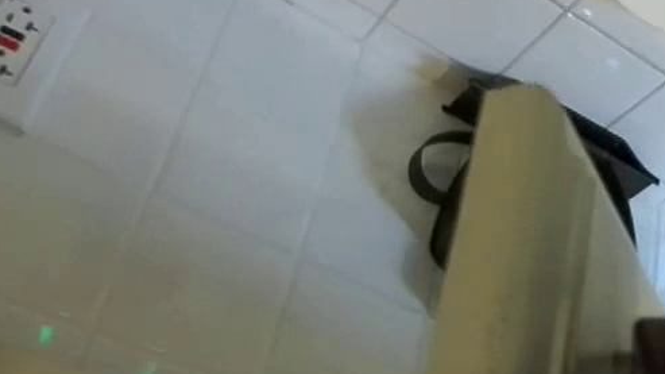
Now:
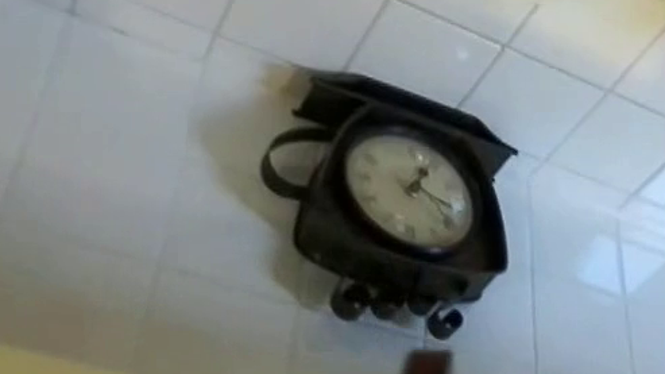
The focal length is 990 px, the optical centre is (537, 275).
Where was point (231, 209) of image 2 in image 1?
[372, 204]
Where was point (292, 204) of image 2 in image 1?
[432, 208]
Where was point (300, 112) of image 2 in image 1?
[450, 109]
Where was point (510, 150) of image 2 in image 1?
[652, 179]
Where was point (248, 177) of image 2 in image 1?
[394, 173]
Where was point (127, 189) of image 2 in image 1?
[277, 172]
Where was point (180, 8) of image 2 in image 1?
out of view
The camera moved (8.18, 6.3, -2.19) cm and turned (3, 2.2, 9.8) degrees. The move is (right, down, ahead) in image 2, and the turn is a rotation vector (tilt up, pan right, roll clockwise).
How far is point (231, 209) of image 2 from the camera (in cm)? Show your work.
Match in image 1: (372, 204)
Lens distortion: small
Corrected for the turn = (372, 204) rotated by (-3, -2.2, -9.8) degrees = (328, 288)
Disparity in x = 328 − 231 = 97 px
Pixels from centre = 328 − 537 = -209 px
Depth = (focal length × move right − pixels from centre × move ahead) ÷ disparity = (990 × 8.18 − (-209) × (-2.19)) ÷ 97 = (8098.2 − 457.71) ÷ 97 = 7640.49 ÷ 97 = 78.8 cm
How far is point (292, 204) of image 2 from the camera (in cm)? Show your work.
Match in image 1: (432, 208)
Lens distortion: small
Corrected for the turn = (432, 208) rotated by (-3, -2.2, -9.8) degrees = (388, 282)
Disparity in x = 388 − 292 = 96 px
Pixels from centre = 388 − 537 = -149 px
Depth = (focal length × move right − pixels from centre × move ahead) ÷ disparity = (990 × 8.18 − (-149) × (-2.19)) ÷ 96 = (8098.2 − 326.31) ÷ 96 = 7771.89 ÷ 96 = 81.0 cm
